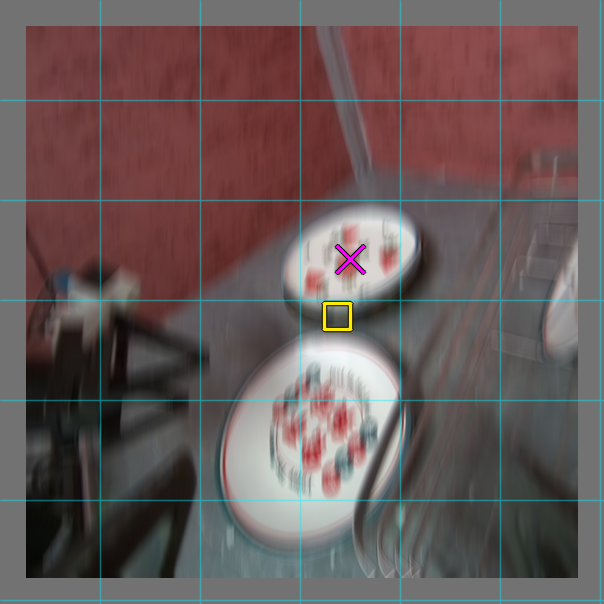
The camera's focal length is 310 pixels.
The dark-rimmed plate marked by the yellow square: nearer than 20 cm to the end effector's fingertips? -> no
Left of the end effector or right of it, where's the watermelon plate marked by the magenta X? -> Pretty sure it's right.
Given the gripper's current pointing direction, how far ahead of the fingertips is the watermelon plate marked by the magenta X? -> Roughly 37.9 cm.
